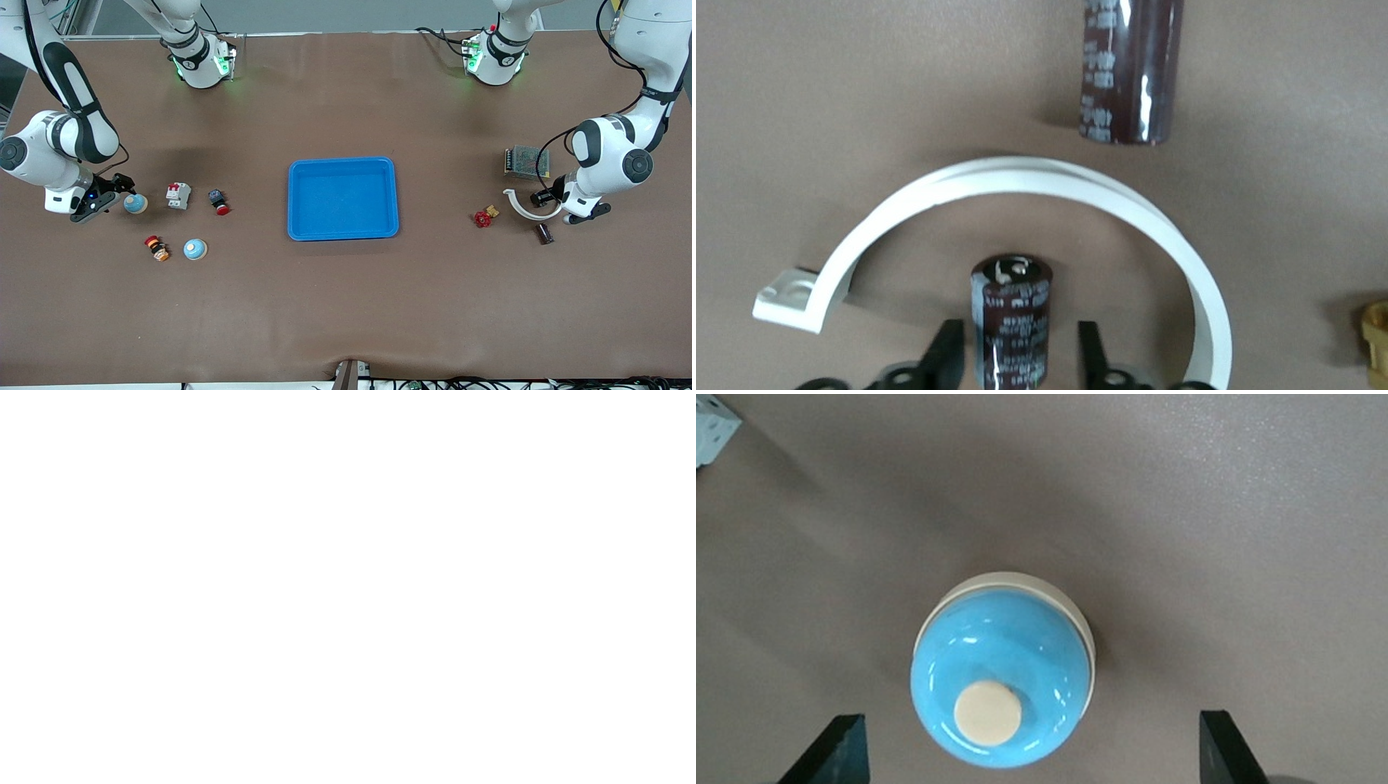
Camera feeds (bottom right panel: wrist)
The blue bell at <996, 669>: nearer than 4 cm to the end effector's fingertips? Return a boolean. -> True
